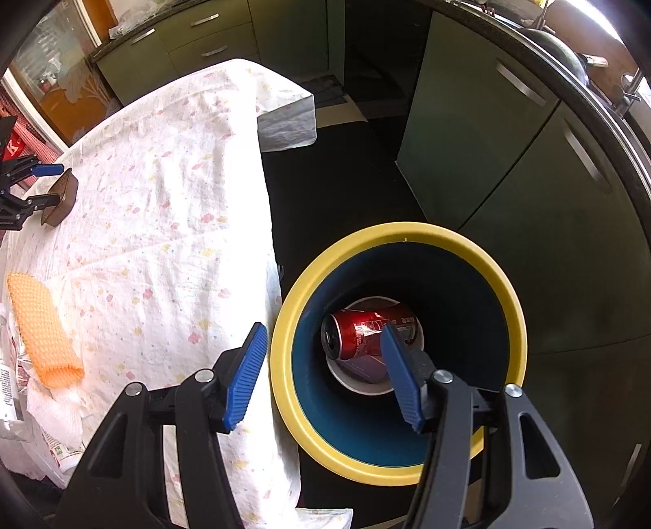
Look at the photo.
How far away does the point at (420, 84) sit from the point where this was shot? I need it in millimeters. It's roughly 543 mm from the lens.
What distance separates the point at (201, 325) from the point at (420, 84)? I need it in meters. Looks like 0.781 m.
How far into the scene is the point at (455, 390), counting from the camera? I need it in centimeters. Depth: 6.4 cm.
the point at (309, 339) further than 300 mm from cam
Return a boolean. False
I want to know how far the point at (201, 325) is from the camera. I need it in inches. That's 5.6 in.
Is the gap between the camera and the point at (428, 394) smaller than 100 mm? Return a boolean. True
